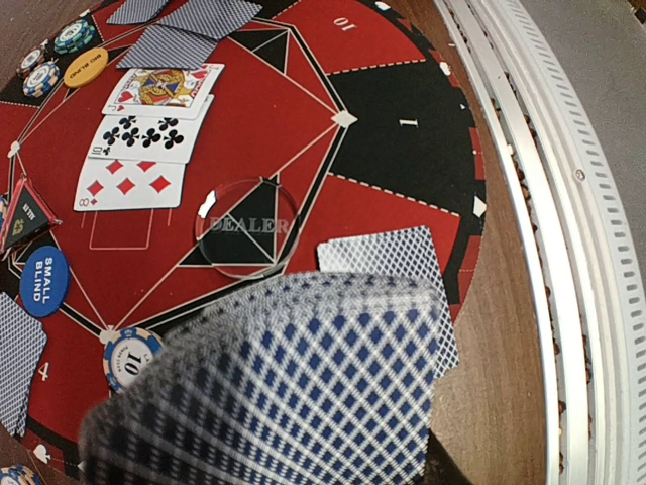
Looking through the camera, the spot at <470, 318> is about 19.0 cm away.
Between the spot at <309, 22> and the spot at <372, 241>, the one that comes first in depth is the spot at <372, 241>.
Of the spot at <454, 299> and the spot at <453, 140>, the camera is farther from the spot at <453, 140>.
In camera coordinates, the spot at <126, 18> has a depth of 24.4 cm.
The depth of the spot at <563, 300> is 19.7 cm.
